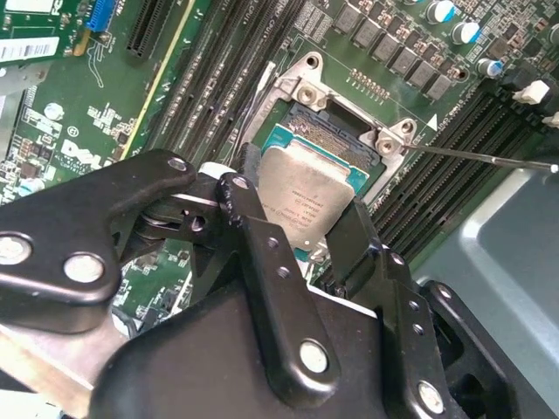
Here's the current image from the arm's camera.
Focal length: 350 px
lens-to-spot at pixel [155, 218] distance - 10.0 centimetres.
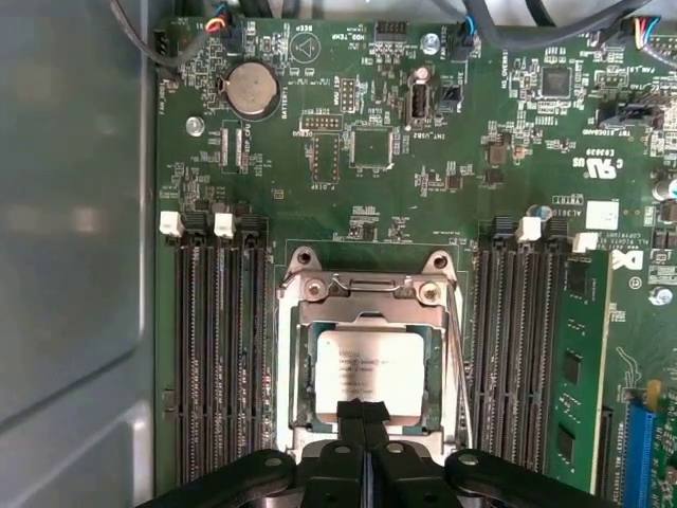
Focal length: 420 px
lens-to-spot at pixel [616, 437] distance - 18.0 centimetres.
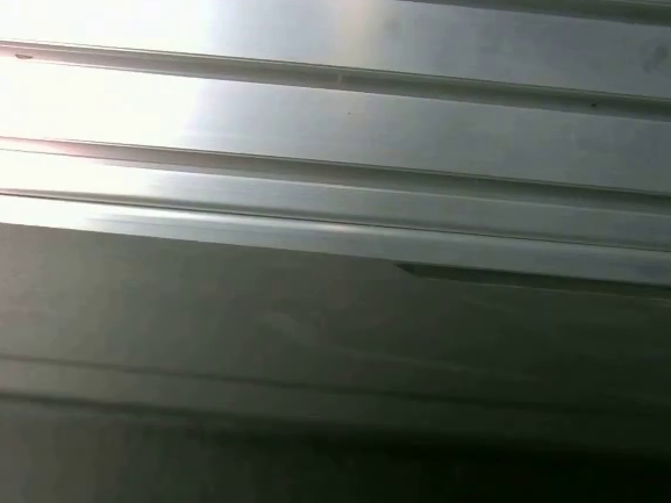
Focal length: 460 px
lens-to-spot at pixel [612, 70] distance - 19.5 centimetres.
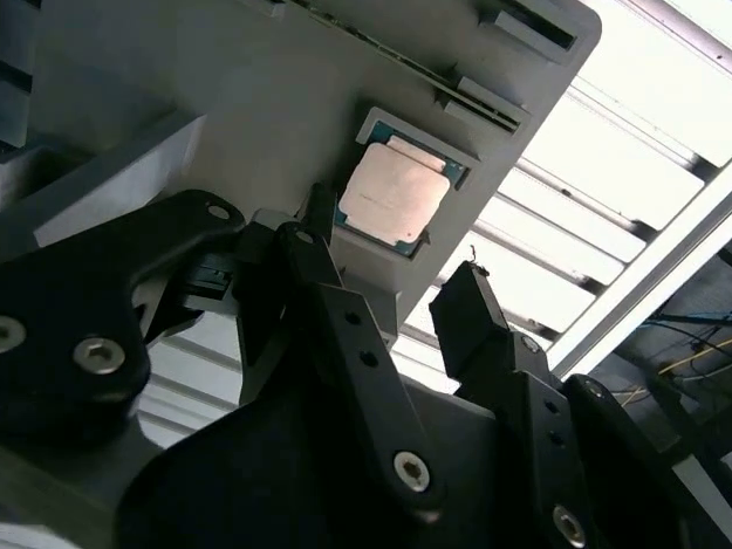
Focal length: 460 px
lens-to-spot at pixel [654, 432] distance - 151.3 centimetres.
